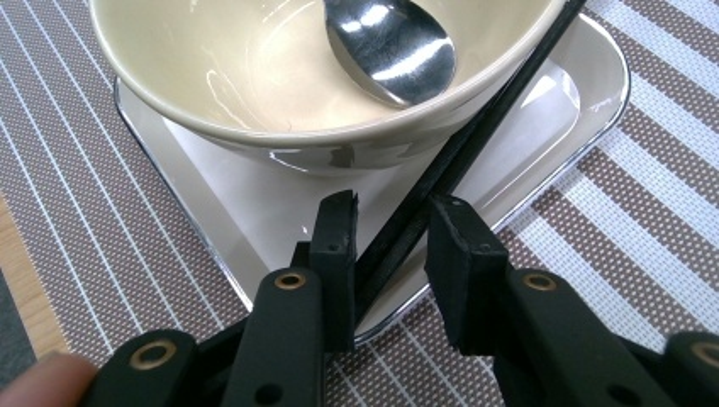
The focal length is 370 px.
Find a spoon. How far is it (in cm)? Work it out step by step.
Pixel: (390, 43)
Endpoints: (334, 53), (453, 53)
Size in the image = 453 - 334 = 119 px
True size ~ 4.1 cm
Distance from the camera = focal length * true size / size in the image = 370 * 4.1 / 119 = 12.7 cm
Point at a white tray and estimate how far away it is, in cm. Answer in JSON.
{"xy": [248, 199], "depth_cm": 14.3}
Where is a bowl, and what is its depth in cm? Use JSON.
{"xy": [226, 63], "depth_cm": 13.2}
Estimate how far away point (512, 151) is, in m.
0.14
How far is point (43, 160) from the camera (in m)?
0.16
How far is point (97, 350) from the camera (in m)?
0.13
